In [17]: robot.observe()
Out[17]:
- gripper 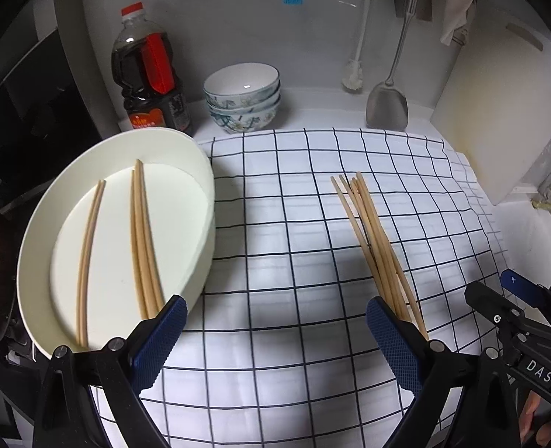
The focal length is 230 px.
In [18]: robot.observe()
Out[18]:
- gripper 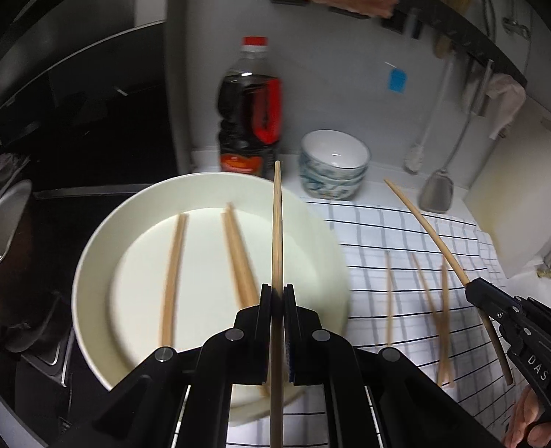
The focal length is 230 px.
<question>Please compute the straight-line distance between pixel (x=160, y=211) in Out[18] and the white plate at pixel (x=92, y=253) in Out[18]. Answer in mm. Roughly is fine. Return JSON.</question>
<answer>{"value_mm": 116}</answer>
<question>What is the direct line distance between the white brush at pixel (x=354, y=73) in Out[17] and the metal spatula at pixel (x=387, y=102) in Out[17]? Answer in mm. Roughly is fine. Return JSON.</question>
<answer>{"value_mm": 87}</answer>
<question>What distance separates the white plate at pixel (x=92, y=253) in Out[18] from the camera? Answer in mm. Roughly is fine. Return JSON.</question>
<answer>{"value_mm": 197}</answer>
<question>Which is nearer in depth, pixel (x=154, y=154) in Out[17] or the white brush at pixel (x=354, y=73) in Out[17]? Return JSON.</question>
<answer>{"value": "pixel (x=154, y=154) in Out[17]"}</answer>
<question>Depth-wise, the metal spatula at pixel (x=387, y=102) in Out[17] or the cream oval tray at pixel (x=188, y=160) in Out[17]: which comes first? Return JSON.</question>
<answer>{"value": "cream oval tray"}</answer>
